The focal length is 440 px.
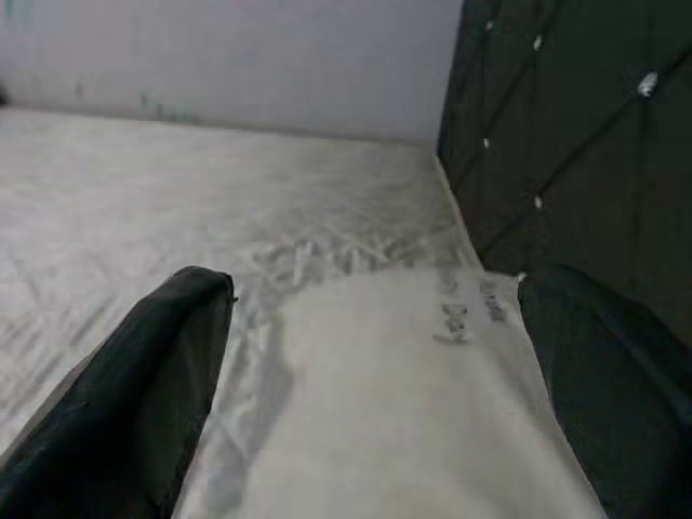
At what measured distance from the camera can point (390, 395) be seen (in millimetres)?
314

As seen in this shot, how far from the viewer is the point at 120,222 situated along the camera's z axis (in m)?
0.78

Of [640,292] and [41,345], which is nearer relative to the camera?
[640,292]

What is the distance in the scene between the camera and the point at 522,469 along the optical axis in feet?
0.84

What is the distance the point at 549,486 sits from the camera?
0.818 ft

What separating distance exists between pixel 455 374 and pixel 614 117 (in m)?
0.29

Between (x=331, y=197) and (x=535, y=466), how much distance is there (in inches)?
27.93

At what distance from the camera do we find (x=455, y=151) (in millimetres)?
963

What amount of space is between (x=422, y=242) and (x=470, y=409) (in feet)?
1.69

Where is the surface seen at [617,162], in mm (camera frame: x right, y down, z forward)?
(246, -86, 398)

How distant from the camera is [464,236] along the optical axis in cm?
81.4

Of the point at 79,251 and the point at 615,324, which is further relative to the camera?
the point at 79,251

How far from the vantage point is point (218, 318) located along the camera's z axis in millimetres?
94

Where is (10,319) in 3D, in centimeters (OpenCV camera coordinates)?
(-43.5, 8.1, 56.3)

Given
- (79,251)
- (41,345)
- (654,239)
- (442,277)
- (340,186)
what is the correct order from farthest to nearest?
1. (340,186)
2. (79,251)
3. (41,345)
4. (442,277)
5. (654,239)

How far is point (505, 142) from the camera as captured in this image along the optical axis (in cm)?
67.8

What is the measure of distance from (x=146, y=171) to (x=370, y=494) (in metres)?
0.89

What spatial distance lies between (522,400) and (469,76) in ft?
2.58

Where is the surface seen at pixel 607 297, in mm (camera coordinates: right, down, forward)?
(47, 7, 79)

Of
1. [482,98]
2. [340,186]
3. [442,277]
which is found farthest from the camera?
[340,186]

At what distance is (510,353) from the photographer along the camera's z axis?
341 millimetres

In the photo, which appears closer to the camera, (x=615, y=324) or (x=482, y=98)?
(x=615, y=324)

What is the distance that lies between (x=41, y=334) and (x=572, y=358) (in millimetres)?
634
